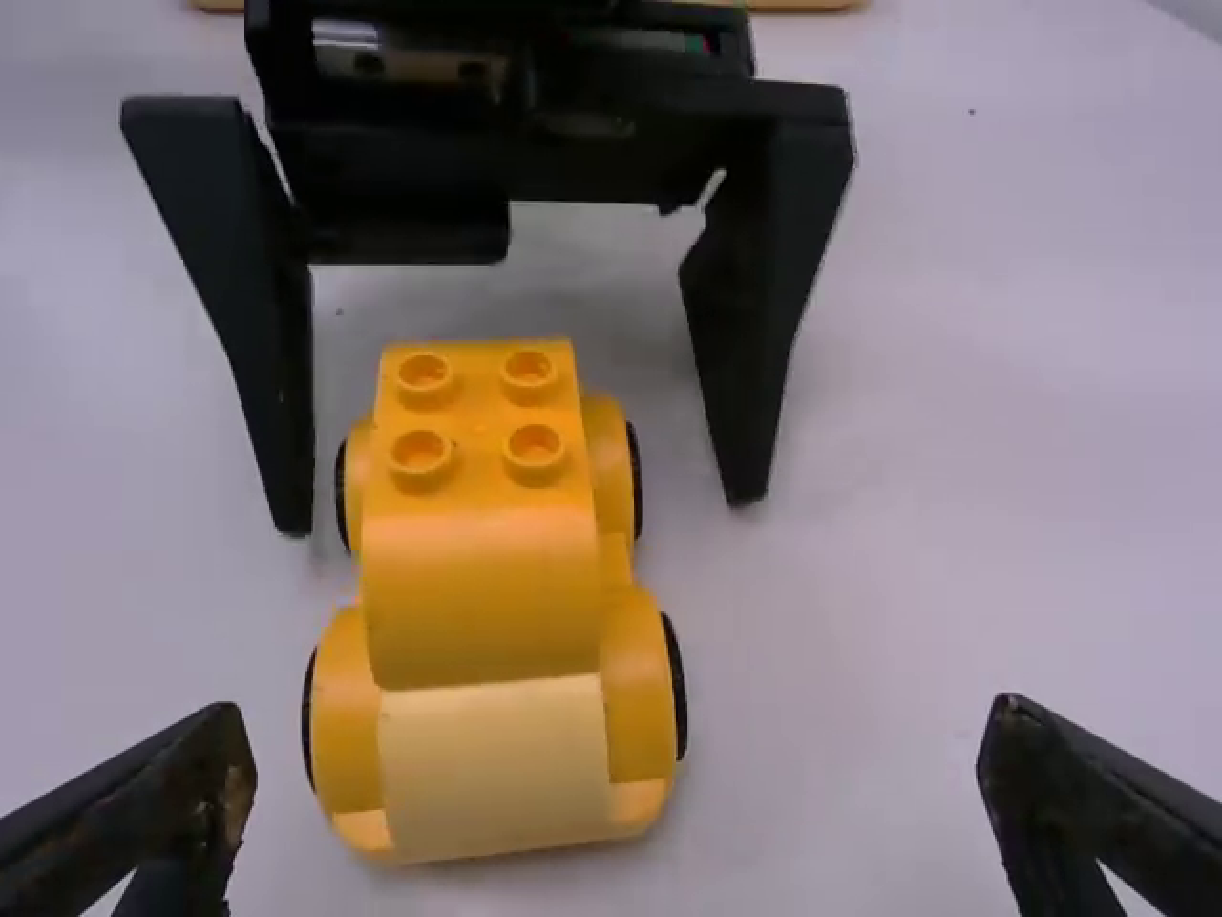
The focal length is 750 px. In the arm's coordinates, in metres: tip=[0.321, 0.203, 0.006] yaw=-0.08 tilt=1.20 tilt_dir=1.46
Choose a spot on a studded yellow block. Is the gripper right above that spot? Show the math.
Studded yellow block: pixel (499, 707)
Spot straight below the gripper: (611, 802)
Gap right in the image ≈ -0.017 m
Gap up in the image ≈ 0.009 m
Image right, in the arm's axes = (cos(yaw), sin(yaw)) = (cos(-0.08), sin(-0.08)) = (0.997, -0.080)
Image up, in the arm's axes = (-sin(yaw), cos(yaw)) = (0.080, 0.997)
Move = gap right × image right + gap up × image up = -0.017 × (0.997, -0.080) + 0.009 × (0.080, 0.997) = (-0.016, 0.010) m
Target = tip + move = (0.321, 0.203) + (-0.016, 0.010) = (0.305, 0.213) m
Distance to move = √((-0.016)² + 0.010²) = 0.019 m
Lined up (within 0.02 m)? 0.019 < 0.02, so yes
